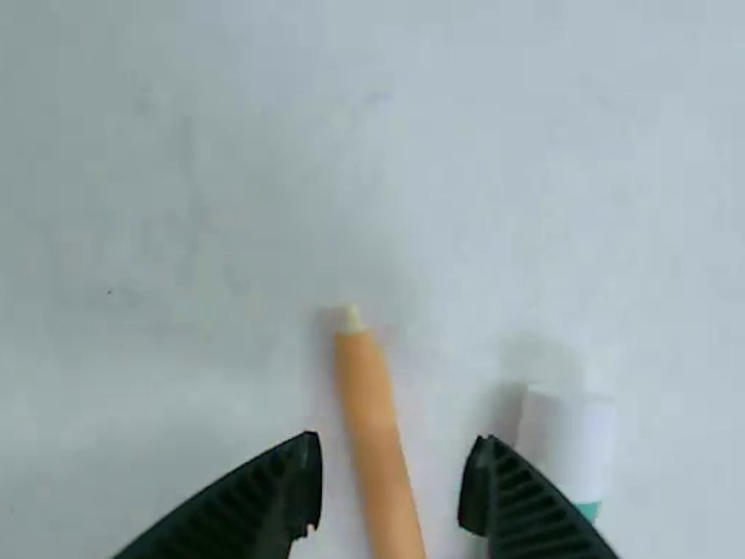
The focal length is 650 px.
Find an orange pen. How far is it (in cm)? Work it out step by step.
Position in the image: (374, 419)
Endpoints: (362, 511), (413, 497)
Span in pixels = sqrt((413 - 362)**2 + (511 - 497)**2) = 53 px
Physical span ~ 1.3 cm
Distance from the camera = focal length * physical span / span in pixels = 650 * 1.3 / 53 = 15.9 cm
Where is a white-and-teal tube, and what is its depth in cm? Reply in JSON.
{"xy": [568, 435], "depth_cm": 15.8}
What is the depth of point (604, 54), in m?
0.15
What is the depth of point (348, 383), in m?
0.15
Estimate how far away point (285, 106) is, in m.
0.14
